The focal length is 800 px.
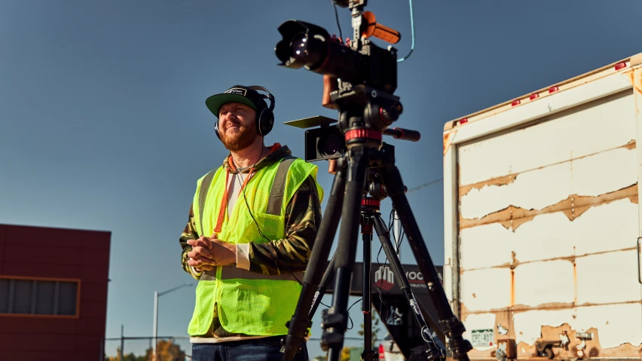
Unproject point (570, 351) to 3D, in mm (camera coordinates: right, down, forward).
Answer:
(1907, 1310, 6102)

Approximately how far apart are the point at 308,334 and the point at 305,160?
1.10 meters

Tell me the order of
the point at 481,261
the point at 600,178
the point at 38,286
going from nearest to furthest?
the point at 600,178 → the point at 481,261 → the point at 38,286

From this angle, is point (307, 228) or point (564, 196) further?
point (564, 196)

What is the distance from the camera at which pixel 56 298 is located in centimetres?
3409

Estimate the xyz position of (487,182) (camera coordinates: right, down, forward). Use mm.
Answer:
(1504, 14, 7184)

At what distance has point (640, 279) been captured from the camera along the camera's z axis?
5531 mm

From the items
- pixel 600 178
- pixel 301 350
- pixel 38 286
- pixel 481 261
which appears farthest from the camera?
pixel 38 286

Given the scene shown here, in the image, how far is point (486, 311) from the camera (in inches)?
279

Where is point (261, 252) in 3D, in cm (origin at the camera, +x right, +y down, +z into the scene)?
(-28, 34, 374)

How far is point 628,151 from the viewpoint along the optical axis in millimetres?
5809

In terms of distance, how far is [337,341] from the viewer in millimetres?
2715

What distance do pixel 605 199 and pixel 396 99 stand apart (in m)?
3.39

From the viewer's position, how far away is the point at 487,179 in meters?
7.18

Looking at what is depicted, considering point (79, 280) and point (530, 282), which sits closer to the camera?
point (530, 282)

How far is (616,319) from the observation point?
5.77 m

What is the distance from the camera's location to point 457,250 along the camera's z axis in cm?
750

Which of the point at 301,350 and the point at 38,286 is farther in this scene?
the point at 38,286

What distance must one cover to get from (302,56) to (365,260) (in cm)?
137

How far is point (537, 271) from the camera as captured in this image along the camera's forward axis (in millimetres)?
6508

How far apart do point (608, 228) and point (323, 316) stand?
12.5 feet

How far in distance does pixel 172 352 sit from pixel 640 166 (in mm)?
18931

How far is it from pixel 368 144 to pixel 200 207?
4.90 feet
